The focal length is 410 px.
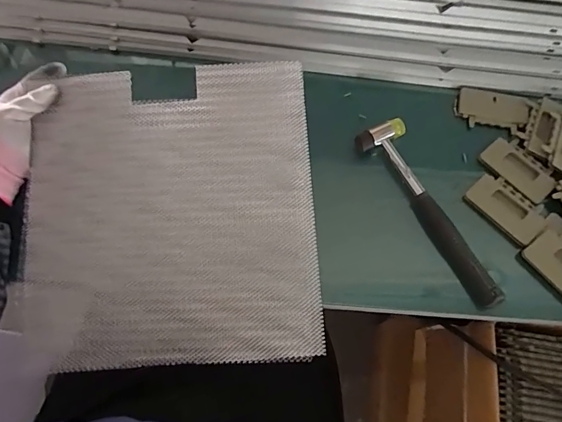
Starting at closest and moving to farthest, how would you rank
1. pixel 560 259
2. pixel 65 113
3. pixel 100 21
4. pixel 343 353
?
pixel 560 259 → pixel 65 113 → pixel 100 21 → pixel 343 353

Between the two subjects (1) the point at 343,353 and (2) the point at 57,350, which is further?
(1) the point at 343,353

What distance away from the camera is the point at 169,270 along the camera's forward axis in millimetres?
448

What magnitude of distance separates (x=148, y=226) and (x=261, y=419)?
0.978 feet

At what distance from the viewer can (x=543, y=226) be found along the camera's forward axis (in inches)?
17.88

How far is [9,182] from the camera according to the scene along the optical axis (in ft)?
1.56

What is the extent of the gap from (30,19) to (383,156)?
20.39 inches

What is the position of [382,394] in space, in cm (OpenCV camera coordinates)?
(23.9, 42.9, 96.1)

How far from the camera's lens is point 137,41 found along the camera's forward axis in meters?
0.57

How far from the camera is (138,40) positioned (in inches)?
22.29

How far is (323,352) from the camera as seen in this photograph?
43.0 cm

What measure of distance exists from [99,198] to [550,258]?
1.642 ft

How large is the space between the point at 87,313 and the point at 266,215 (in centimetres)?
21.8

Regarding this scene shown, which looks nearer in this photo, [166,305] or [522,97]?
[166,305]

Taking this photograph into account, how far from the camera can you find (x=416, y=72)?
0.54m

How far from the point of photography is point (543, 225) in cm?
45.5

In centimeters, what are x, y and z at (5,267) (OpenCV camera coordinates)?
(-30.6, 6.3, 46.2)

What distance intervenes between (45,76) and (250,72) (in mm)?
242

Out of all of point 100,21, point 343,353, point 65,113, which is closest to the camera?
point 65,113

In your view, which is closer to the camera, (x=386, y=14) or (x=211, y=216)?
(x=211, y=216)

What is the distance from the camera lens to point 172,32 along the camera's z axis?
0.56 metres

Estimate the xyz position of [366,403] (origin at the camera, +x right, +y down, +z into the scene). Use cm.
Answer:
(20.3, 45.5, 97.2)

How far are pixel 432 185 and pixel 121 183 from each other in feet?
1.22
